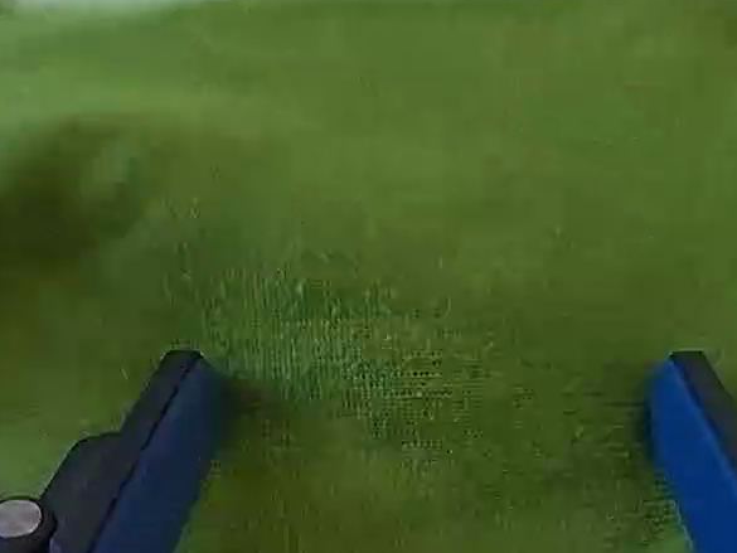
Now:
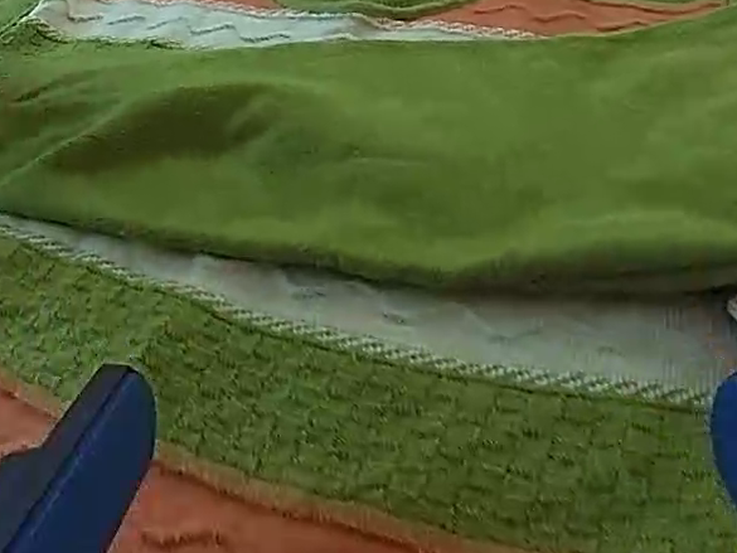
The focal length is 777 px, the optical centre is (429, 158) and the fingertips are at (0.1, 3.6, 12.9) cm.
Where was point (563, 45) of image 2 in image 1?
[672, 3]
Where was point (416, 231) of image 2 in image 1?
[457, 491]
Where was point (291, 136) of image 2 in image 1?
[198, 247]
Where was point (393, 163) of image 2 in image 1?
[395, 308]
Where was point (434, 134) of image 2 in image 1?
[464, 227]
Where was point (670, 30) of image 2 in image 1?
out of view
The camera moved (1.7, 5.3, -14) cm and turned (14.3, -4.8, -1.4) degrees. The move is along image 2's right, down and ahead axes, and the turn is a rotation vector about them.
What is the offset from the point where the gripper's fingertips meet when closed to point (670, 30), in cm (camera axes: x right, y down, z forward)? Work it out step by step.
Same point in image 1: out of view, so can't triangulate
Depth by eye ≈ 29.6 cm
Right of the camera ≈ 9.6 cm
Down from the camera ≈ -5.1 cm
From the fingertips = (right, down, depth) - fingertips = (9.6, -5.1, 29.6) - (0.1, 3.6, 12.9) = (9.5, -8.7, 16.7) cm
If I closed now, would that point be between the fingertips? no
